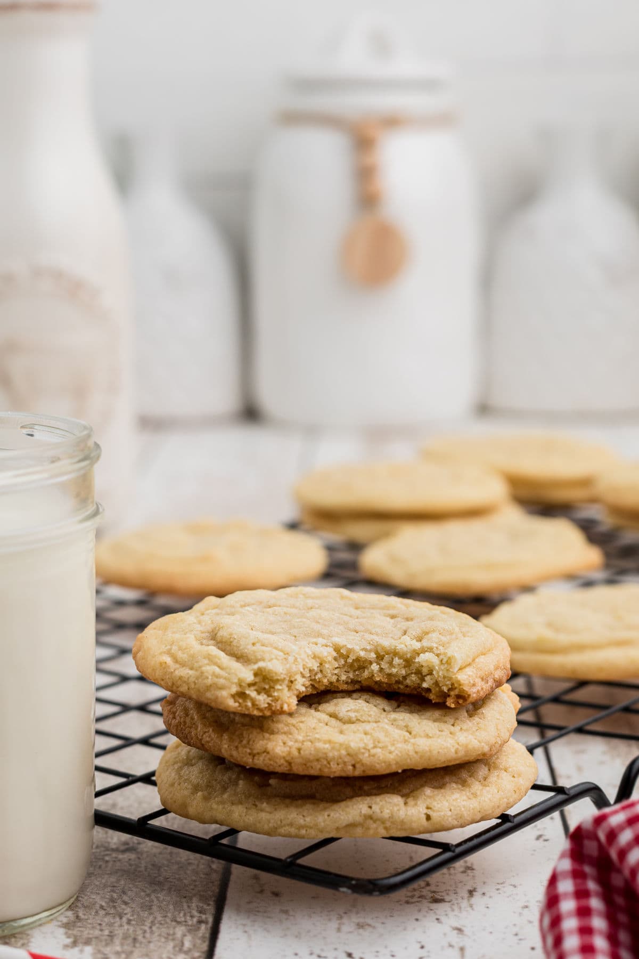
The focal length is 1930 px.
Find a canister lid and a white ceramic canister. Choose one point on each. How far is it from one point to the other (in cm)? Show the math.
Canister lid: pixel (369, 63), depth ≈ 91.7 cm
White ceramic canister: pixel (314, 244), depth ≈ 93.0 cm
Offset across the image ≈ 8.8 cm
Depth offset = 93.0 − 91.7 = 1.3 cm
Total distance = √(offset across the image² + depth offset²) = √(8.8² + 1.3²) = 8.9 cm
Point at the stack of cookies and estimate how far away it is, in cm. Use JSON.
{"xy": [334, 714], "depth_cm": 45.9}
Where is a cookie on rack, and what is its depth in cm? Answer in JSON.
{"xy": [343, 797], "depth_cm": 45.7}
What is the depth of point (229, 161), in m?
1.028
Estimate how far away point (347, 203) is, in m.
0.927
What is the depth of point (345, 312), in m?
0.934
